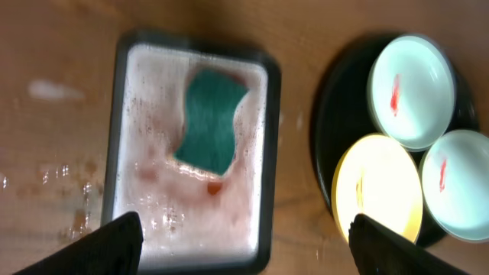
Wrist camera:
> Compute the lateral displacement of the small round yellow plate near (376,191) from the center of the fingertips.
Right 8.2in
> Along the tool's pointing axis, how far past the tip is the green sponge near (215,95)?
Approximately 8.4in
> left or right to line up w/ the black tray near (341,123)?
Right
> Sideways move to line up with the green sponge near (215,95), please.
Left 1.5in
> What advance is still needed to bring the fingertips level with the black tray near (341,123)?
Approximately 11.0in
